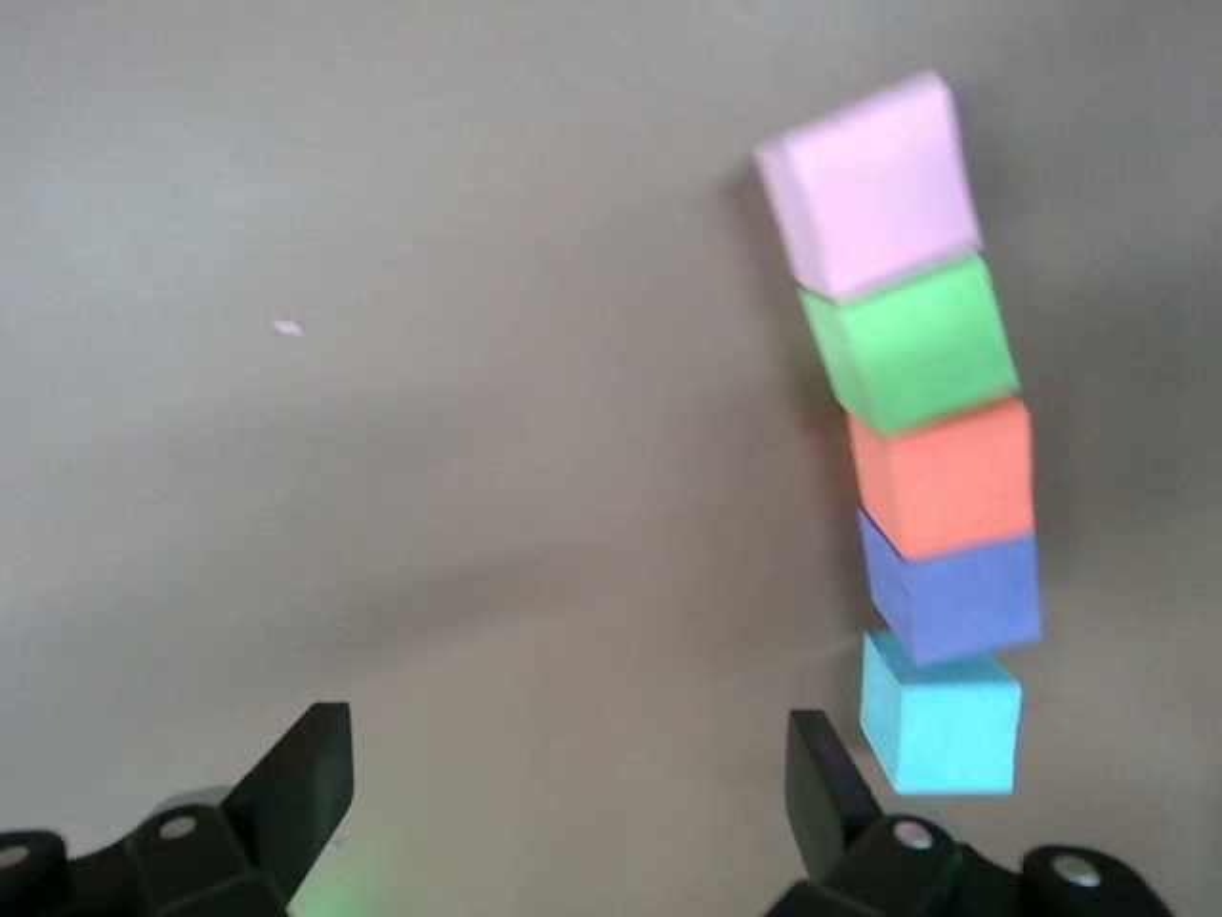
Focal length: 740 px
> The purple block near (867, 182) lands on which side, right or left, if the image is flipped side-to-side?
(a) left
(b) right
(a)
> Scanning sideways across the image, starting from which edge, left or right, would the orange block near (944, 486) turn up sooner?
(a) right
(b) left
(a)
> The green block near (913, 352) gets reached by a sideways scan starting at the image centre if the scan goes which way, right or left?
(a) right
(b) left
(a)
